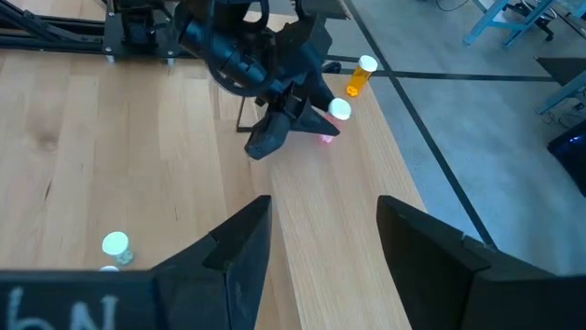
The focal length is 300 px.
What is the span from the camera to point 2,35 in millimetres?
512

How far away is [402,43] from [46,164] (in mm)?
2796

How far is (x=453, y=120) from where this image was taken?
2.215m

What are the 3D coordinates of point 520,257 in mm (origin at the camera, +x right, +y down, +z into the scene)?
(1277, 520, 1655)

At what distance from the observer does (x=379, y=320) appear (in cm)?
29.6

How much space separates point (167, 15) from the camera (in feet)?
1.905

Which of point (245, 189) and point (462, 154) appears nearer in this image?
point (245, 189)

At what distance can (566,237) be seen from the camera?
6.078 ft

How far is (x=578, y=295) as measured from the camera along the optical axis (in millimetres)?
37

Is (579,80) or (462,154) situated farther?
(579,80)

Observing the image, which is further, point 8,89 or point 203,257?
point 8,89

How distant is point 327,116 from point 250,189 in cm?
19.4

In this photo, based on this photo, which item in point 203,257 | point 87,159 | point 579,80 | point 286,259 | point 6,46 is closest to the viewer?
point 203,257

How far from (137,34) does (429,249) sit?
649mm

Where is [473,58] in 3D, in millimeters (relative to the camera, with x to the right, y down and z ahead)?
(1747, -1030, 2843)

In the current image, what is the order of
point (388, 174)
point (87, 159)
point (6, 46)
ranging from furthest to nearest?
point (6, 46), point (87, 159), point (388, 174)

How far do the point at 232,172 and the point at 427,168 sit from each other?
5.392 ft

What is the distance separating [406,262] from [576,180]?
116.25 inches

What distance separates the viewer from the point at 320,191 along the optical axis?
14.17 inches

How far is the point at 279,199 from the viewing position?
0.341 meters

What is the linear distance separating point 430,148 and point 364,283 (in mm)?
1869

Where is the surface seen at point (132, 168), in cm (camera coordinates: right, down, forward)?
(-25.1, 0.5, 46.7)

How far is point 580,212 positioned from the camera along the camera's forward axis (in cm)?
202.3
